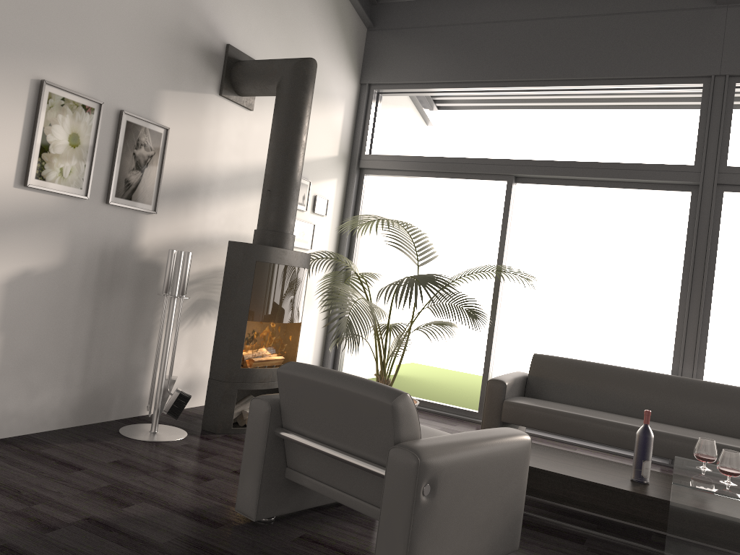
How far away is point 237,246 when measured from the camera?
164 inches

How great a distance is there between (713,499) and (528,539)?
2.82 feet

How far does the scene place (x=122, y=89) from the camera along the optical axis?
12.8 feet

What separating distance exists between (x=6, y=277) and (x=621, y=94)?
614 cm

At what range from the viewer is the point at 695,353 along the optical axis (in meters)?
4.91

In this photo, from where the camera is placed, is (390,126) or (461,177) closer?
(461,177)

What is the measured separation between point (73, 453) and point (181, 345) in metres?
1.30

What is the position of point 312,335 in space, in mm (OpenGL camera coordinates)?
(-552, -797, -6151)

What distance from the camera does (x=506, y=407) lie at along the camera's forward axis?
438 centimetres

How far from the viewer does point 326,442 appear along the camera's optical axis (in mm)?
2568

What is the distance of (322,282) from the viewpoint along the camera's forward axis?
5822 mm

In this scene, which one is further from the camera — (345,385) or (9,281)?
(9,281)

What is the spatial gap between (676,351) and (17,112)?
4.87m

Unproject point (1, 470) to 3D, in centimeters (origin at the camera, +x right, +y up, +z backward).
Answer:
(-170, -101, -296)

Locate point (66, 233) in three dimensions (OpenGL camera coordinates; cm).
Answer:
(-173, 11, -364)

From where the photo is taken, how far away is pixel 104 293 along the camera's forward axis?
392cm

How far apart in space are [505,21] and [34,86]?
409 cm

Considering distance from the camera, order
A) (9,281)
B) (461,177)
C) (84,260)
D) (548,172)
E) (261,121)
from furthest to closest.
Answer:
1. (461,177)
2. (548,172)
3. (261,121)
4. (84,260)
5. (9,281)

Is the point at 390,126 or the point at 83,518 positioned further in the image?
the point at 390,126

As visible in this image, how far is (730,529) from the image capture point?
289cm

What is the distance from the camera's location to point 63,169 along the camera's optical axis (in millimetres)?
3574

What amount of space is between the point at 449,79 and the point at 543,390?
2975mm

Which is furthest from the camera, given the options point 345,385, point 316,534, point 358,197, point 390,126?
point 390,126
